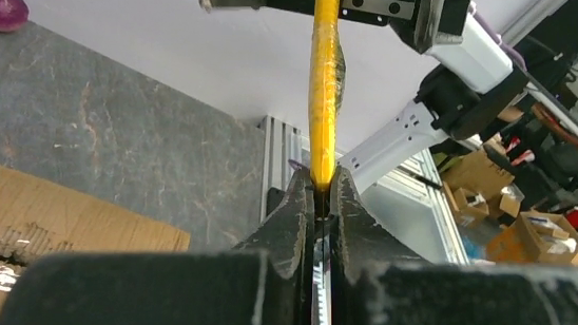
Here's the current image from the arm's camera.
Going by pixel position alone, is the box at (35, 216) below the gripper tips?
Yes.

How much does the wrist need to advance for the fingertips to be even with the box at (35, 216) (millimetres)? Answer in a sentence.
Measured along the approach axis, the fingertips are short of the box at (35, 216) by 73 mm.

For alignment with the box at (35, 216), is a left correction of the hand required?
Yes

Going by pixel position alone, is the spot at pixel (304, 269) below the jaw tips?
Yes.

